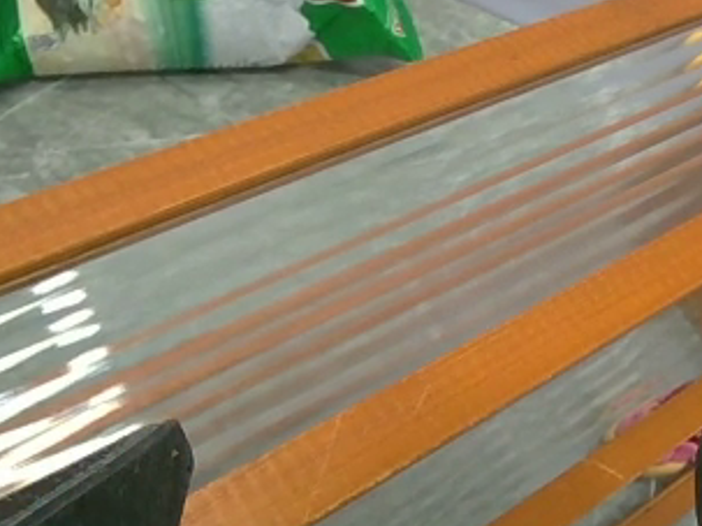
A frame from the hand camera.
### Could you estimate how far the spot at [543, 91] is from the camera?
About 29.9 centimetres

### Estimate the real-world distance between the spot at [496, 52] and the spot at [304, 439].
About 14.8 centimetres

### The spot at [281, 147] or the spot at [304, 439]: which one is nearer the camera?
The spot at [304, 439]

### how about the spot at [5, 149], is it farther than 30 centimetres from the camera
Yes

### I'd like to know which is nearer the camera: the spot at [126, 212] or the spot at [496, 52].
The spot at [126, 212]

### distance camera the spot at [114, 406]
About 22.8 centimetres

